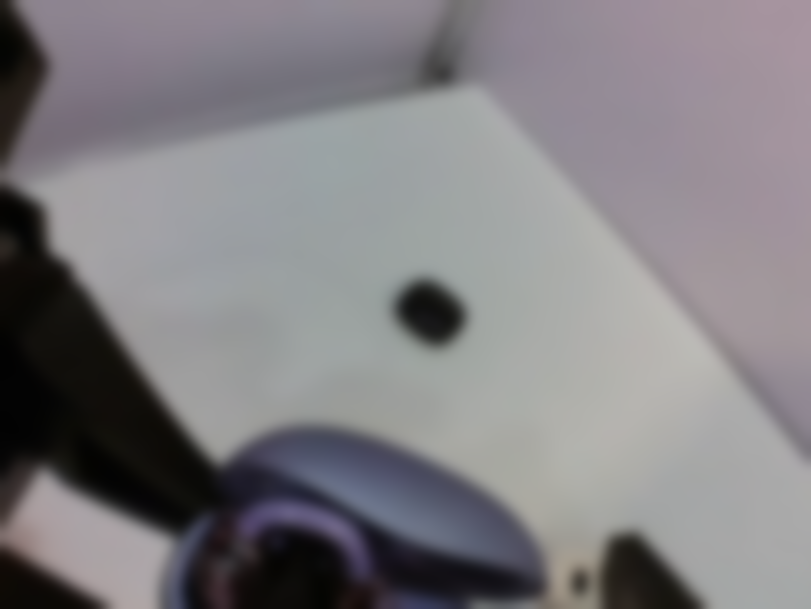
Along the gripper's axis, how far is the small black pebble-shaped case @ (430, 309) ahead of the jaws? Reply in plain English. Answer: To be level with the small black pebble-shaped case @ (430, 309), the gripper must still advance 366 millimeters.
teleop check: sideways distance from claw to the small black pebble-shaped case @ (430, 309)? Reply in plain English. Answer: The lateral shift required before the jaws line up with the small black pebble-shaped case @ (430, 309) is 18 millimeters to the left.
